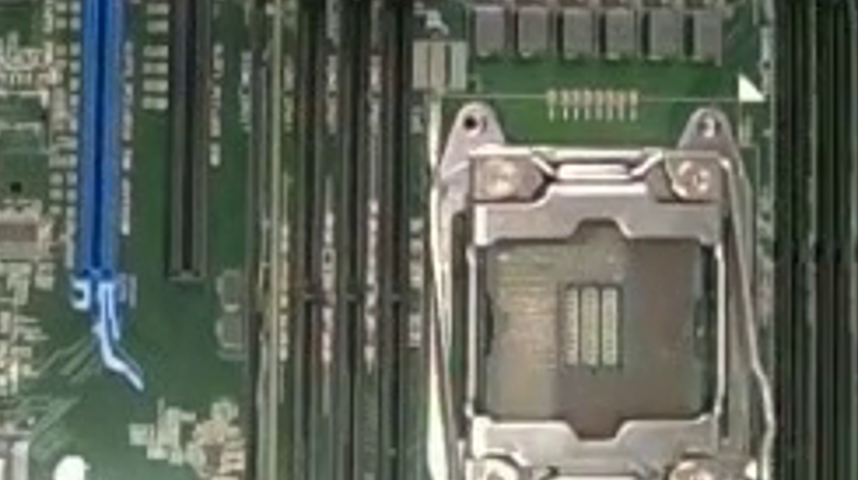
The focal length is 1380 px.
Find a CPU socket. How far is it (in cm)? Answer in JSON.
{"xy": [597, 369], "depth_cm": 32.4}
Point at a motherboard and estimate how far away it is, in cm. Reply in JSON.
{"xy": [278, 124], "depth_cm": 32.6}
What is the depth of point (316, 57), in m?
0.33
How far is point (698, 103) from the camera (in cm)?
33.0
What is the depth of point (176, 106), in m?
0.33
